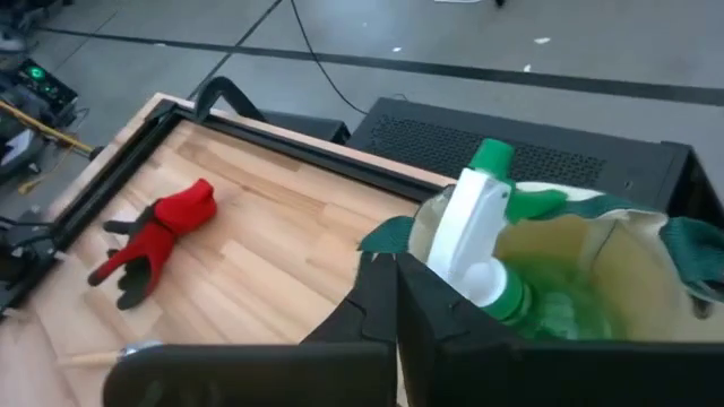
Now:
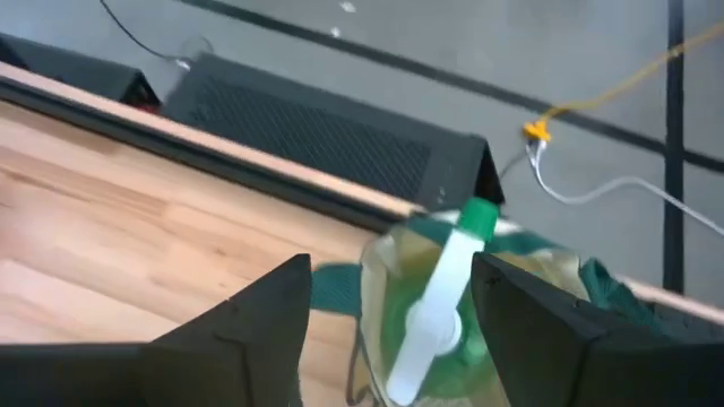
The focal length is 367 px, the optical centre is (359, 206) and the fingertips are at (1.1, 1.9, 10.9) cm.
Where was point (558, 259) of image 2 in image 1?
[635, 220]
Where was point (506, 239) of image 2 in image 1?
[579, 204]
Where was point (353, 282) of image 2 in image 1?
[403, 230]
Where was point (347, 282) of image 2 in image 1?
[397, 230]
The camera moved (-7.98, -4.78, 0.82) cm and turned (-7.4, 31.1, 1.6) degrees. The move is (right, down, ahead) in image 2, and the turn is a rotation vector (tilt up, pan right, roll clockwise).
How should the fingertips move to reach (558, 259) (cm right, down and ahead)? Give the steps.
Match in image 1: (635, 220)
Lens distortion: small
With the camera's turn undone = (635, 220) rotated by (7.4, -31.1, -1.6) degrees = (397, 170)
Parallax in x = 397 − 558 = -161 px
Pixels from centre = 397 − 359 = 38 px
Depth = (focal length × move right − pixels from centre × move ahead) / parallax = (367 × (-7.98) − 38 × 0.82) / (-161) = (-2928.66 − 31.16) / (-161) = -2959.82 / (-161) = 18.4 cm
Right of the camera = (x − centre x) × depth / focal length = (558 − 359) × 18.4 / 367 = 10.0 cm
Down from the camera = (y − centre y) × depth / focal length = (259 − 206) × 18.4 / 367 = 2.7 cm
Offset = (right, down, depth) − fingertips = (10.0, 2.7, 18.4) − (1.1, 1.9, 10.9) = (8.9, 0.8, 7.5) cm
If I closed now, would that point be between the fingertips? no
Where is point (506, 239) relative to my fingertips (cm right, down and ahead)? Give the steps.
Match in image 1: (579, 204)
Lens distortion: small
With the camera's turn undone = (579, 204) rotated by (7.4, -31.1, -1.6) degrees = (358, 156)
Parallax in x = 358 − 506 = -148 px
Pixels from centre = 358 − 359 = -1 px
Depth = (focal length × move right − pixels from centre × move ahead) / parallax = (367 × (-7.98) − (-1) × 0.82) / (-148) = (-2928.66 − (-0.82)) / (-148) = -2927.84 / (-148) = 19.8 cm
Right of the camera = (x − centre x) × depth / focal length = (506 − 359) × 19.8 / 367 = 7.9 cm
Down from the camera = (y − centre y) × depth / focal length = (239 − 206) × 19.8 / 367 = 1.8 cm
Offset = (right, down, depth) − fingertips = (7.9, 1.8, 19.8) − (1.1, 1.9, 10.9) = (6.8, -0.1, 8.9) cm
If I closed now, would that point be between the fingertips? no
